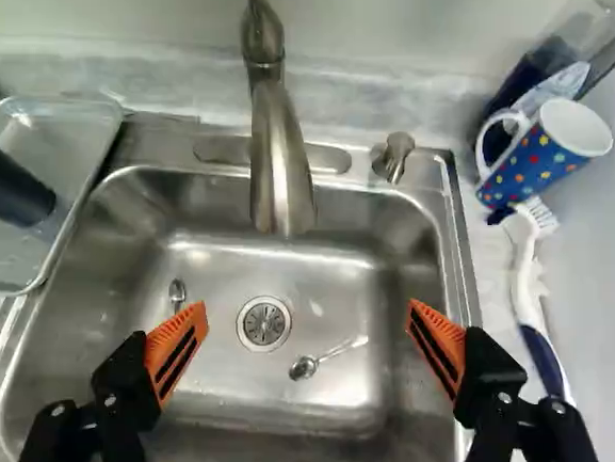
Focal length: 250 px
Query: Which object, the sink seen at [211, 398] or pixel [535, 356], has more distance to the camera? Answer in a sentence.
Result: When the sink seen at [211, 398] and pixel [535, 356] are compared by camera distance, the farther is the sink seen at [211, 398].
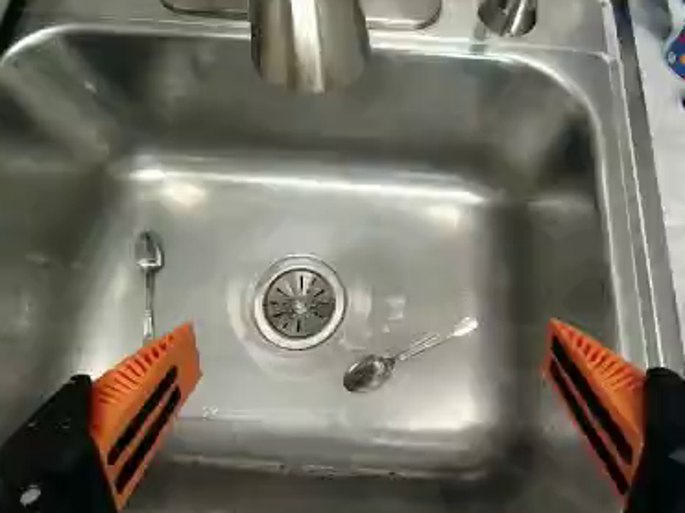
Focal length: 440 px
Query: Which object, the drain seen at [300, 303] or pixel [235, 2], has more distance to the camera? Answer in a sentence.
Result: When the drain seen at [300, 303] and pixel [235, 2] are compared by camera distance, the farther is the drain seen at [300, 303].
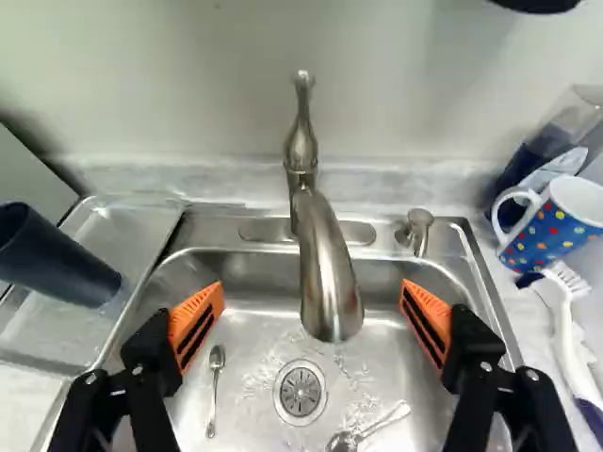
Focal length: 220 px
Query: Which object, the dotted mug seen at [556, 227] or pixel [306, 415], has more distance to the camera? Answer in a sentence.
Result: When the dotted mug seen at [556, 227] and pixel [306, 415] are compared by camera distance, the farther is pixel [306, 415].
